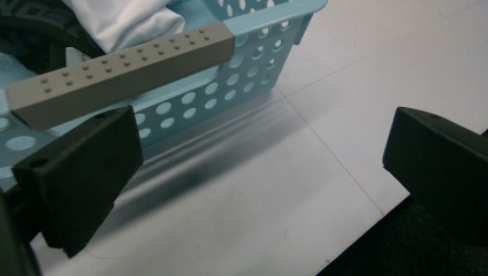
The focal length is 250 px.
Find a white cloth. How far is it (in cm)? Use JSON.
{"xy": [122, 23], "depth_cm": 15.2}
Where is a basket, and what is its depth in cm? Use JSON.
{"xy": [266, 23], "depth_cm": 10.8}
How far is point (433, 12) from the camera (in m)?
0.28
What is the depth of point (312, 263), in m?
0.14
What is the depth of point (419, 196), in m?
0.07
